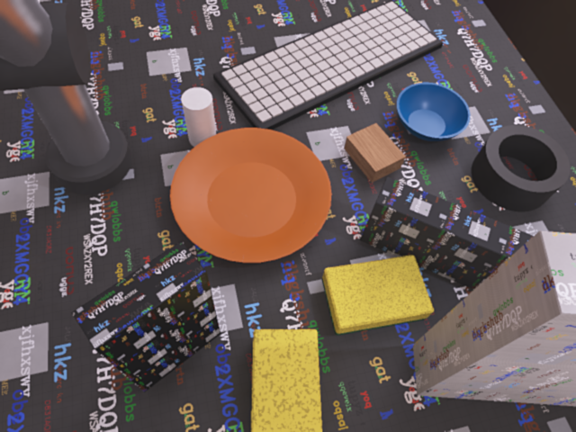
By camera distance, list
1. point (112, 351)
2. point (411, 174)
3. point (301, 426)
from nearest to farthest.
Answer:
1. point (112, 351)
2. point (301, 426)
3. point (411, 174)

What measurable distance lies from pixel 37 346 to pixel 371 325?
35.8cm

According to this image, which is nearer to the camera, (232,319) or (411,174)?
(232,319)

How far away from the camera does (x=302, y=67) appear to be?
71.0 cm

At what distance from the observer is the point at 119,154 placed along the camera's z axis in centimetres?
58.1

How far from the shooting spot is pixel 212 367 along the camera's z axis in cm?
49.2

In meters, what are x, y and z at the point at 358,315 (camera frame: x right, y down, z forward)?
(0.076, 0.107, 0.500)

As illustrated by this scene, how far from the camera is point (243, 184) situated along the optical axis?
1.990 feet

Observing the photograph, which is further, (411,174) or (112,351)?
(411,174)

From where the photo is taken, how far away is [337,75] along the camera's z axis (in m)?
0.703

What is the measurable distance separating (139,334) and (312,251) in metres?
0.258

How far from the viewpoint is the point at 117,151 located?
583mm

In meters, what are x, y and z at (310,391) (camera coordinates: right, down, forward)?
(0.021, 0.170, 0.450)

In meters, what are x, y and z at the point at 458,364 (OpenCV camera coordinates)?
(0.144, 0.125, 0.390)

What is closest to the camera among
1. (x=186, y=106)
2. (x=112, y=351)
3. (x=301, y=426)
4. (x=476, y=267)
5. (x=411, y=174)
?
(x=112, y=351)

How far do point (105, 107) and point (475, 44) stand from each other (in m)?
0.605

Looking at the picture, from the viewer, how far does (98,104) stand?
66.6 cm

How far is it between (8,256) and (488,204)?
1.975ft

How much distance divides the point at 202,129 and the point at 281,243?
18.5cm

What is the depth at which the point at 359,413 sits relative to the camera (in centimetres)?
47.8

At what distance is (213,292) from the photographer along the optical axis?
534mm

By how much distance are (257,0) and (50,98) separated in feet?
1.519

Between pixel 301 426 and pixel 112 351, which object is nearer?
pixel 112 351
